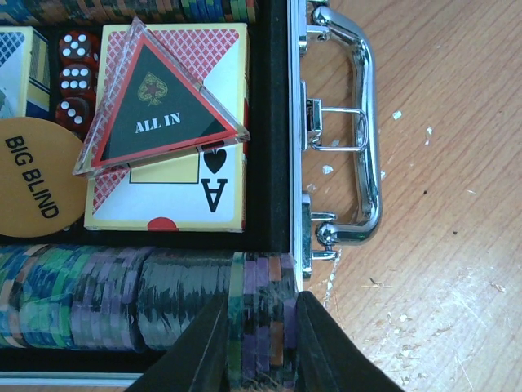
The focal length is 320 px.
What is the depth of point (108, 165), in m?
0.126
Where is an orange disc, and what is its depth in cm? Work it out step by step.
Location: (42, 198)
Opposite edges: (43, 120), (43, 234)
Span in pixels = 234 − 120 = 114 px
True span ≈ 4.7 cm
Distance = focal length × true span / span in pixels = 320 × 4.7 / 114 = 13.2 cm
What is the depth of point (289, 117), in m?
0.126
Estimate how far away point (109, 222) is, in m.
0.128
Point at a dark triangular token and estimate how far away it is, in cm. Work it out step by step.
Location: (161, 114)
Opposite edges: (106, 165), (191, 82)
Span in pixels = √((191 − 106)² + (165 − 82)²) = 119 px
True span ≈ 4.8 cm
Distance = focal length × true span / span in pixels = 320 × 4.8 / 119 = 12.9 cm
